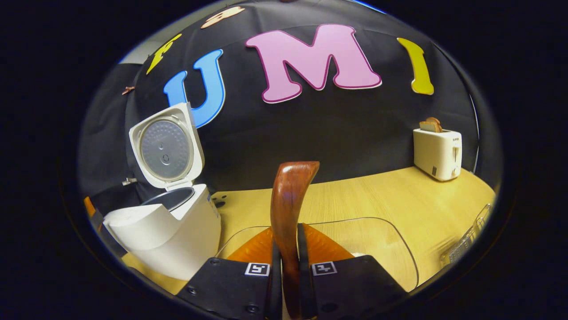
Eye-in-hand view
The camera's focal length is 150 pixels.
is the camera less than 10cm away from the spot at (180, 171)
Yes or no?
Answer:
No
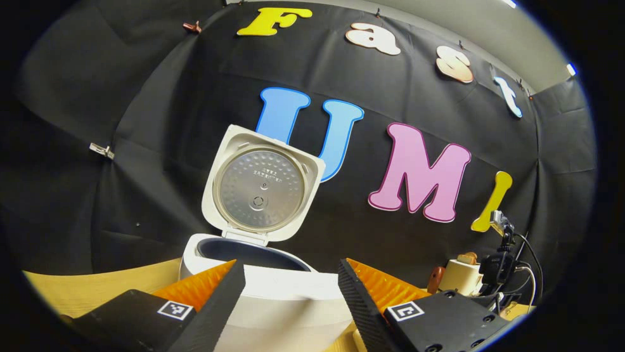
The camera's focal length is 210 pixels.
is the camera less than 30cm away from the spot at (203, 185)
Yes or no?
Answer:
No
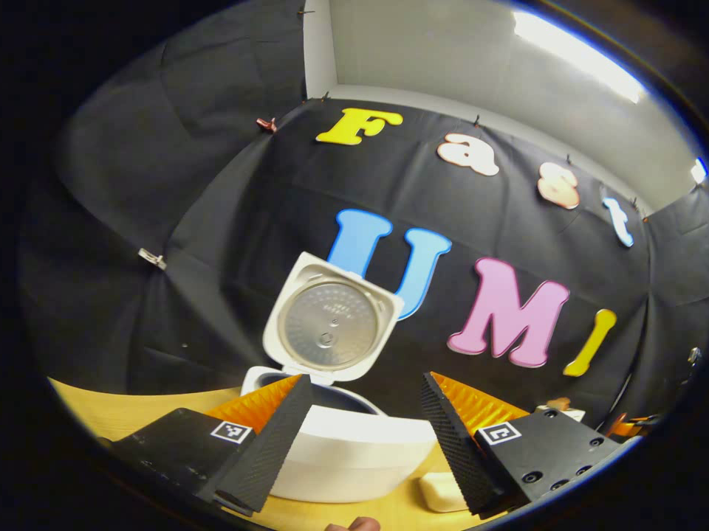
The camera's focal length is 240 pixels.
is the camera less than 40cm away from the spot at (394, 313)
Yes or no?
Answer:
No
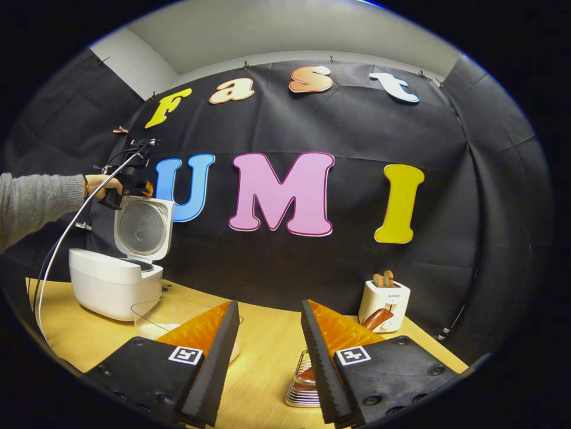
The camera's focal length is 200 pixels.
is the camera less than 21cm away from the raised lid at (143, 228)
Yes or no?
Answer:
No
